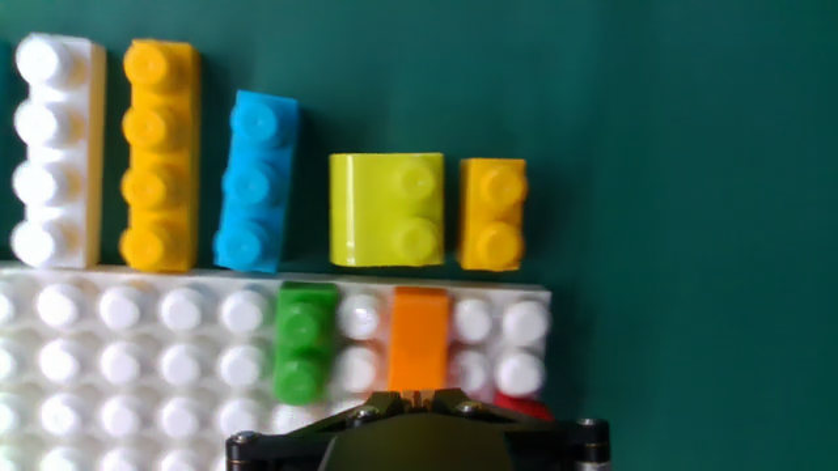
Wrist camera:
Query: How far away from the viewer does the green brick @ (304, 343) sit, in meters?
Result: 0.315
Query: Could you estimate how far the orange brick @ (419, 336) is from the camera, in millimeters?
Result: 329
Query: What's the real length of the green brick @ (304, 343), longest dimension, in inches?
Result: 2.6
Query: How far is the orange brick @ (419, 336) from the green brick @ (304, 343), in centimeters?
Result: 6.3
